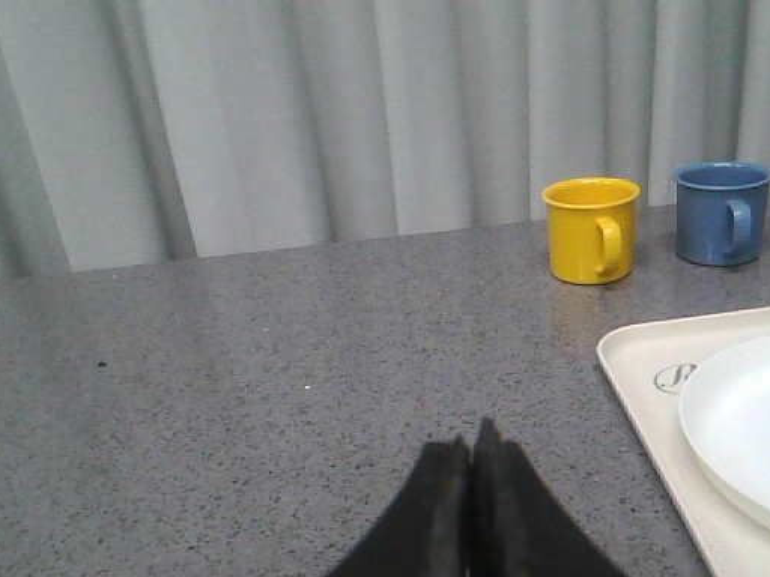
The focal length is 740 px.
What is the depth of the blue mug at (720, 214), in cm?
56.1
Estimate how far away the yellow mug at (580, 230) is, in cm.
56.8
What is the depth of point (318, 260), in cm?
69.1
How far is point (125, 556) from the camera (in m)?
0.349
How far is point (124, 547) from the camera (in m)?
0.355
